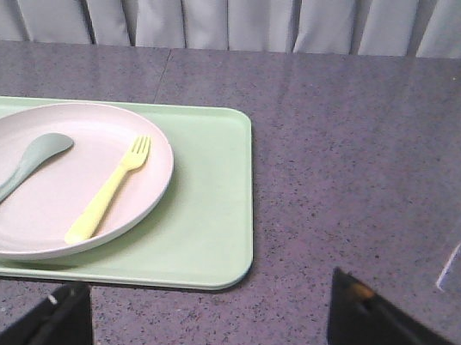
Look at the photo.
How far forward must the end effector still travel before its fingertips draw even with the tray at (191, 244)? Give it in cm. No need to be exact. Roughly 24 centimeters.
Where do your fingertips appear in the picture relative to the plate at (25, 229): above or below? In the picture, the fingertips are below the plate at (25, 229).
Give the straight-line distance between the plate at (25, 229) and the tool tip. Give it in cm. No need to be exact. About 32 centimeters.
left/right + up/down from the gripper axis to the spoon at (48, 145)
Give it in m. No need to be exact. Go 0.17 meters left and 0.04 meters down.
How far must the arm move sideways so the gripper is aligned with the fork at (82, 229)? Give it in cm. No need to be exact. Looks like 11 centimeters left.
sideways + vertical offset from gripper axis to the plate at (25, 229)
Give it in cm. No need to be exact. The gripper should go 16 centimeters left and 9 centimeters down.
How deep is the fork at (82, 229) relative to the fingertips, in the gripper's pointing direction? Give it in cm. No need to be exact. Approximately 25 centimeters.
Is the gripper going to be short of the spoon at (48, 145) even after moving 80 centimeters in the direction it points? No.
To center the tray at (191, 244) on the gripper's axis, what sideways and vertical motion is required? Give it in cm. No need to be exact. The alignment correction needed for the tray at (191, 244) in the tool frame is 1 centimeter left and 10 centimeters down.
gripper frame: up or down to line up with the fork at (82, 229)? In the gripper's frame, the vertical direction toward the fork at (82, 229) is down.
